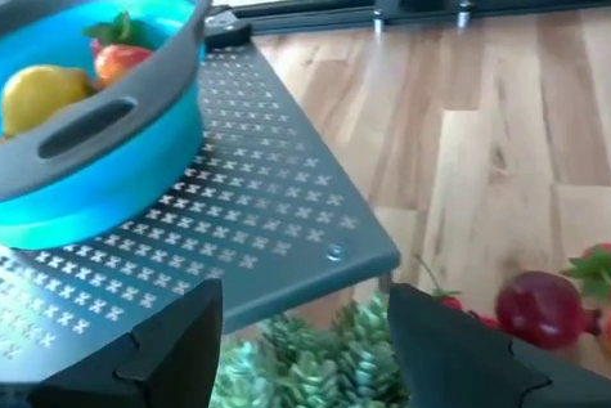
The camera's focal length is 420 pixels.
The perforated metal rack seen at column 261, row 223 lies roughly 99mm from the fingertips.
